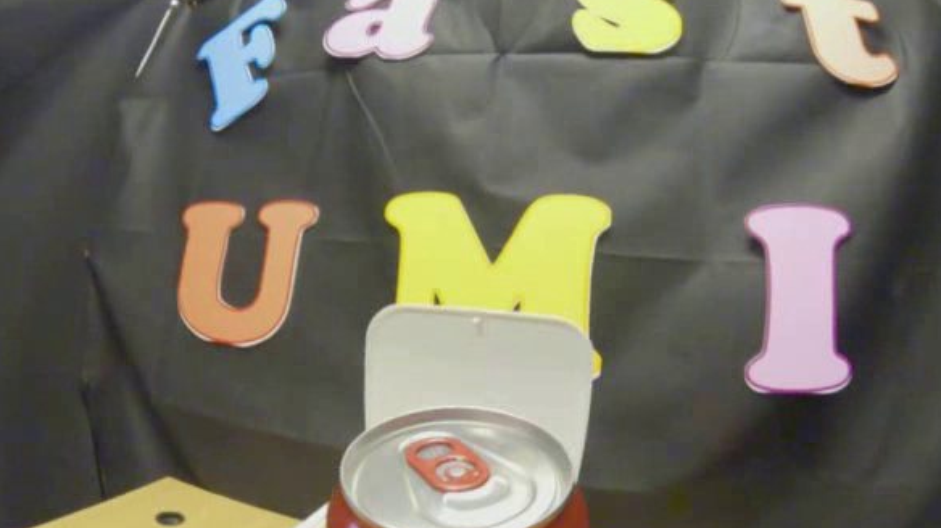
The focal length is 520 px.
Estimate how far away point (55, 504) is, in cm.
83.5
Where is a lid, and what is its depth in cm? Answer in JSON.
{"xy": [485, 359], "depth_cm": 42.0}
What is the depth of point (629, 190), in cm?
72.2
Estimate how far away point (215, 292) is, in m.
0.893
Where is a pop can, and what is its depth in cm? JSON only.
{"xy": [456, 515], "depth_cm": 10.6}
